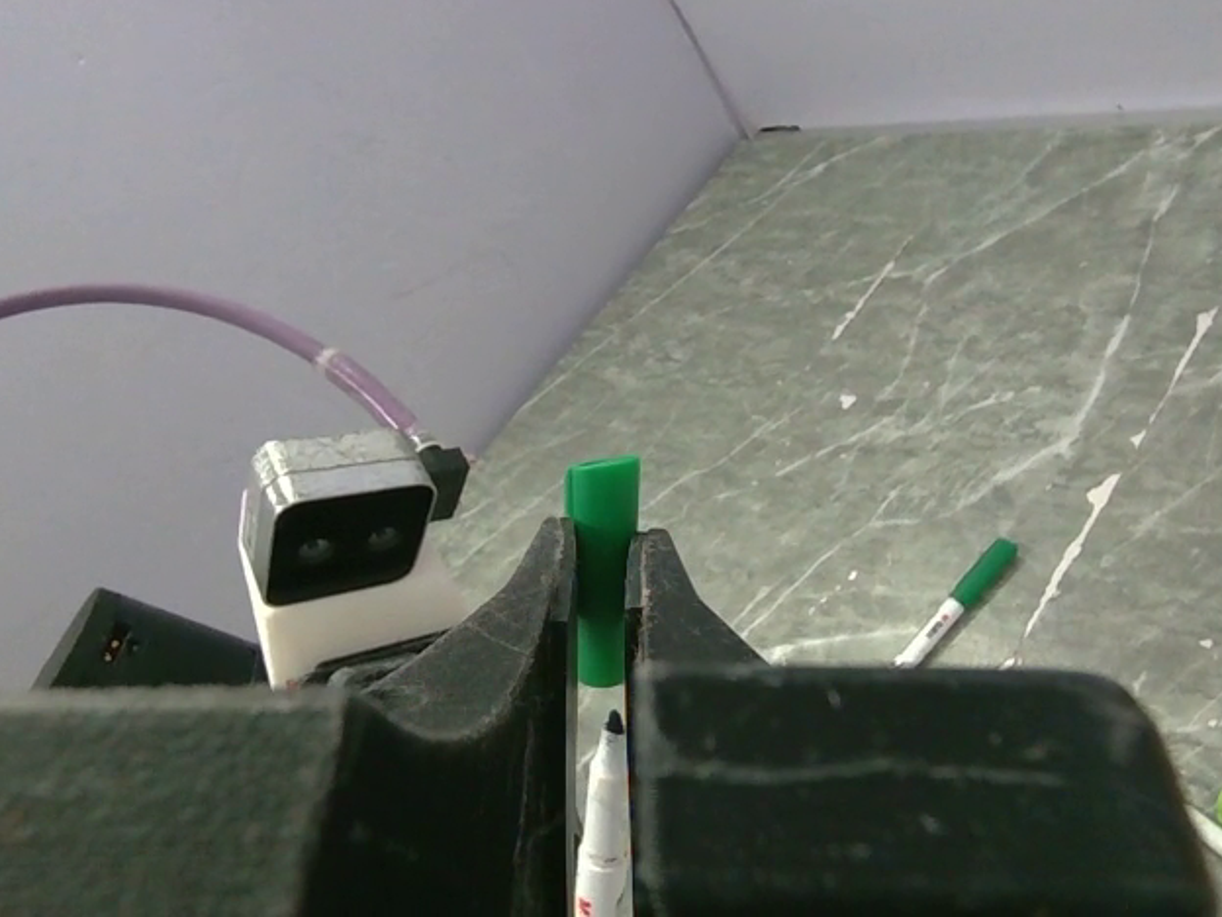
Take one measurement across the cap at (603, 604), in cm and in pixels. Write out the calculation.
Real size ~ 4.1 cm
Opposite edges: (603, 459), (603, 688)
Apparent size = 688 - 459 = 229 px
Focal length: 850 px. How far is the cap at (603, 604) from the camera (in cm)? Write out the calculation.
Distance from the camera = focal length * real size / apparent size = 850 * 4.1 / 229 = 15.2 cm
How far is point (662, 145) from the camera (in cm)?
85.1
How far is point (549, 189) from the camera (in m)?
0.784
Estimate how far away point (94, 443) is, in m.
0.609
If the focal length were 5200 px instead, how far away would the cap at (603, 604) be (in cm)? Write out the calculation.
Distance from the camera = focal length * real size / apparent size = 5200 * 4.1 / 229 = 93.1 cm
